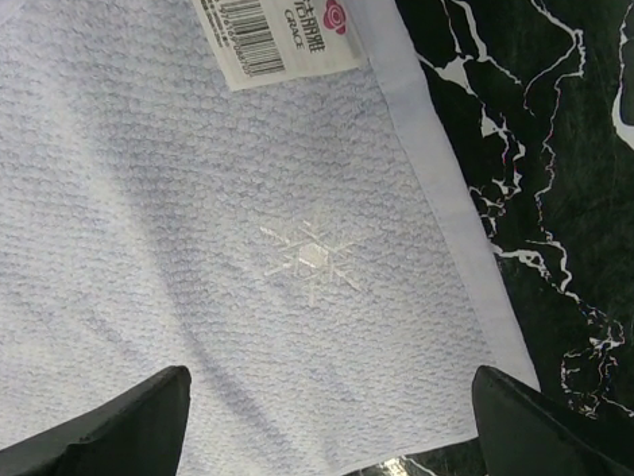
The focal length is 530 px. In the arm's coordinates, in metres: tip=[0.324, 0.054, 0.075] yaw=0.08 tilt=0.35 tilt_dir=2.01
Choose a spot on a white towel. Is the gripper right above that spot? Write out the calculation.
White towel: at (116, 216)
Where the gripper would land: (352, 271)
Offset right in the image ≈ -0.092 m
Offset up in the image ≈ 0.020 m
Image right, in the arm's axes = (cos(yaw), sin(yaw)) = (cos(0.08), sin(0.08)) = (0.997, 0.080)
Image up, in the arm's axes = (-sin(yaw), cos(yaw)) = (-0.080, 0.997)
Move = offset right * image right + offset up * image up = -0.092 * (0.997, 0.080) + 0.020 * (-0.080, 0.997) = (-0.093, 0.013) m
Target = tip + move = (0.324, 0.054) + (-0.093, 0.013) = (0.231, 0.067) m
Distance to move = sqrt((-0.093)^2 + 0.013^2) = 0.094 m
Lined up (within 0.02 m)? 0.094 >= 0.02, so no
